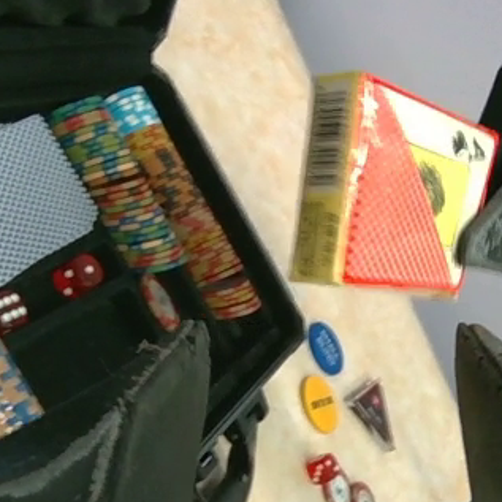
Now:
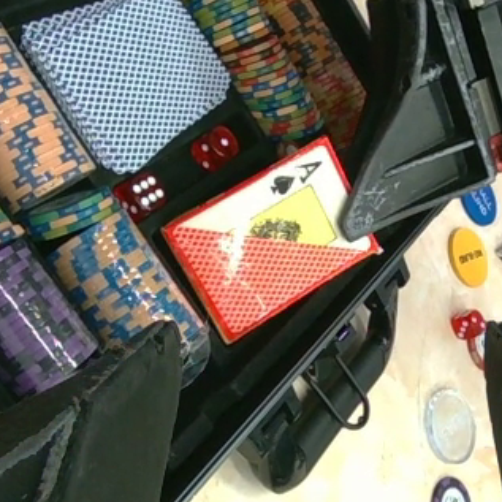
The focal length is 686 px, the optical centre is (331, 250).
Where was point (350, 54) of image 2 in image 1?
[211, 201]
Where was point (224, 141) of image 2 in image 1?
[88, 268]
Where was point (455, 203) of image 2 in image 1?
[303, 350]
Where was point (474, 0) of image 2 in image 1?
moved
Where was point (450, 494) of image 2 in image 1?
out of view
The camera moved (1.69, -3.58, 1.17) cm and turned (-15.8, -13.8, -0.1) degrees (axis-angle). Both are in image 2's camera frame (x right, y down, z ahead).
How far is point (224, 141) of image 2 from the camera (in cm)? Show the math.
Same point in image 1: (88, 268)
Lens distortion: small
Without the rotation = (88, 268) rotated by (15.8, 13.8, 0.1) degrees = (259, 78)
Parallax in y = 78 - 141 = -63 px
Pixels from centre = 78 - 250 = -172 px
Depth = (focal length * move down - pixels from centre * move ahead) / parallax = (686 * (-3.58) - (-172) * 1.17) / (-63) = (-2455.88 - (-201.24)) / (-63) = -2254.64 / (-63) = 35.8 cm
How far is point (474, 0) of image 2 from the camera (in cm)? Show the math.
Same point in image 1: it moved, so can't triangulate
Estimated depth ≈ 30.5 cm
